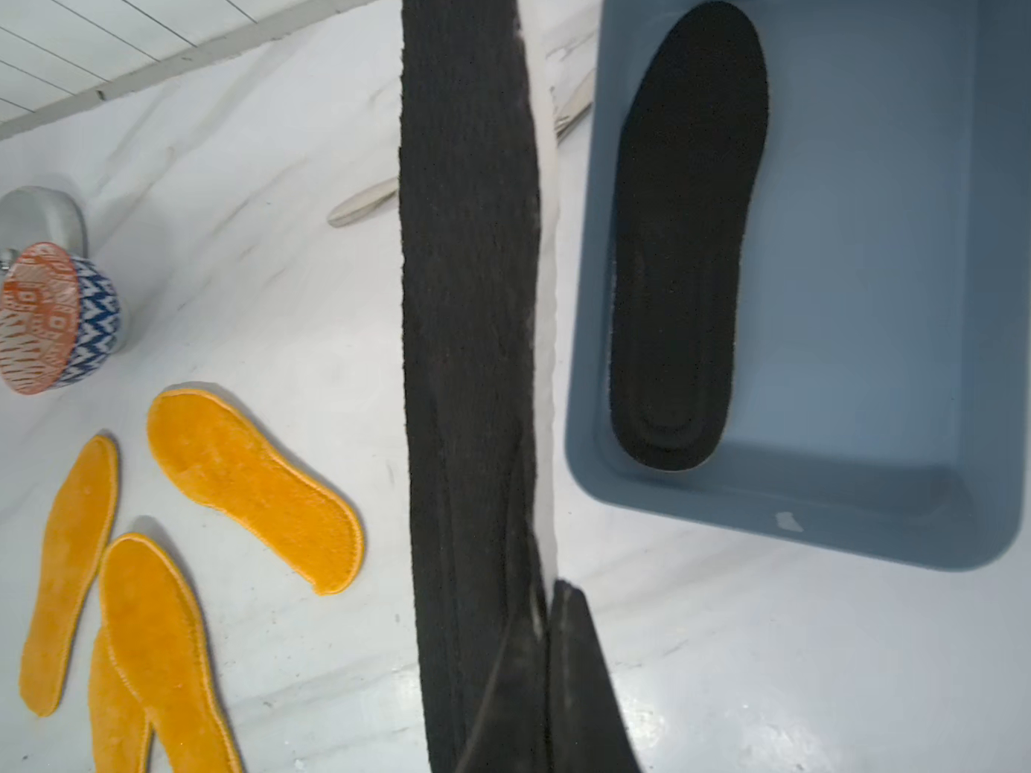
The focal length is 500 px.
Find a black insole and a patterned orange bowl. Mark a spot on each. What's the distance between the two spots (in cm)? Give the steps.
Black insole: pixel (696, 124), depth: about 27.6 cm
Patterned orange bowl: pixel (56, 286), depth: about 44.4 cm
Gap in the image plane: about 52.5 cm
Depth gap = 44.4 - 27.6 = 16.8 cm
Straight-line distance = sqrt(gap in the image plane^2 + depth gap^2) = sqrt(52.5^2 + 16.8^2) = 55.1 cm
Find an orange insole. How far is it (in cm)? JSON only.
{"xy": [214, 453], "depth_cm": 38.8}
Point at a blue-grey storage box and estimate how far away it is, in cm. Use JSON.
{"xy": [869, 456], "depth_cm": 24.3}
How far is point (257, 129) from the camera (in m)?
0.413
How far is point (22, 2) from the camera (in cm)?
42.3
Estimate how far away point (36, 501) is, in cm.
47.9
